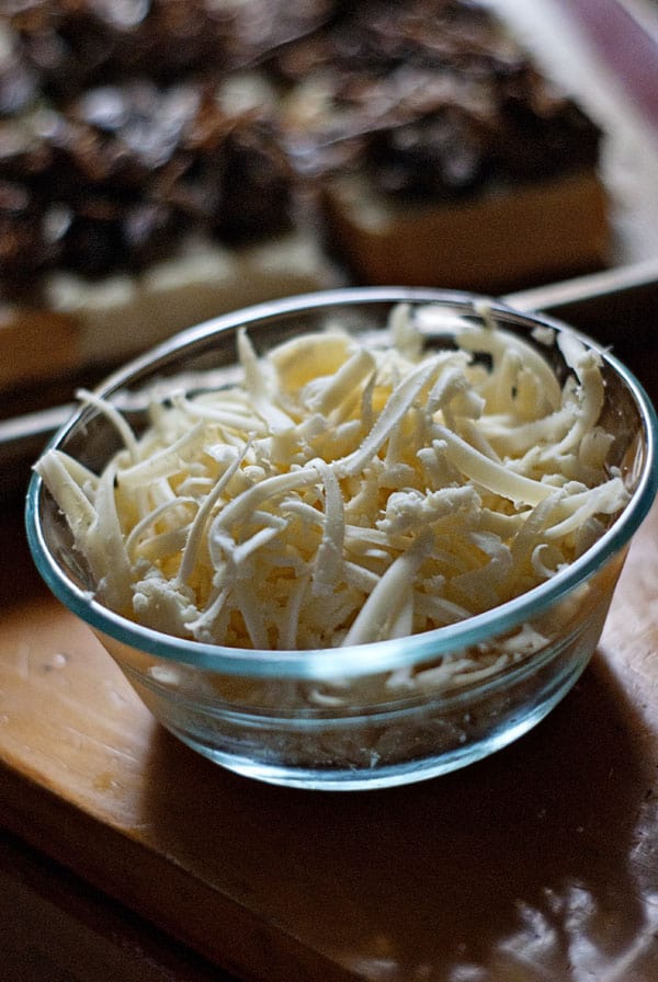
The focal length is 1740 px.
Please estimate how far the surface at (212,368) lies from the pile of shredded cheese seen at (348,486). (Unit: millimeters)
Answer:
About 87 mm
Which has the larger distance to the camera, the surface at (212,368) or the pile of shredded cheese?
Answer:
The surface at (212,368)
Any idea how far the surface at (552,843) is from the surface at (433,586) in millimeters?
Answer:
About 56 mm
Estimate how far from the lens the surface at (433,586) is. (Unit: millimeters)
Answer:
About 323 mm
What's the range from the camera to the surface at (552,843) in millimeters?
Answer:
About 334 mm
Could you estimate how far the surface at (539,549) is from the camera in millimeters?
Answer:
About 325 mm
